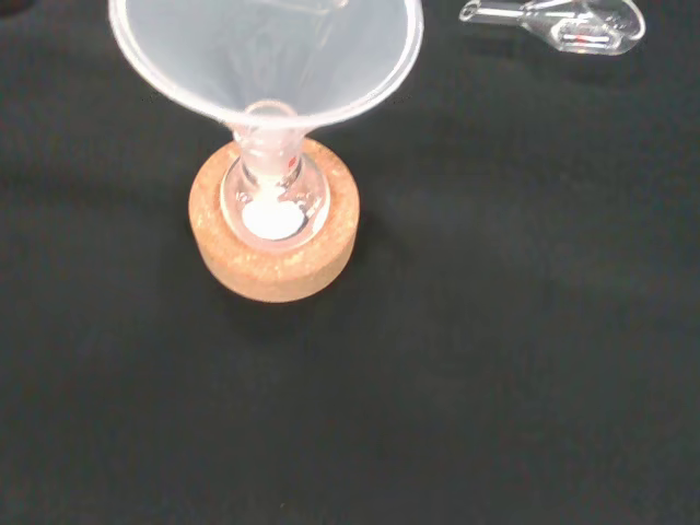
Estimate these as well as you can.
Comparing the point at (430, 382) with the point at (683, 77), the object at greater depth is the point at (683, 77).
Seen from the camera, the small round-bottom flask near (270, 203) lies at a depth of 29.8 cm.
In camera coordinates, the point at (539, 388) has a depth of 31.9 cm.
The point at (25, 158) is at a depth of 34.0 cm.
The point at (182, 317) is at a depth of 31.6 cm.
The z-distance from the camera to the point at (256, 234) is 30.1 cm.
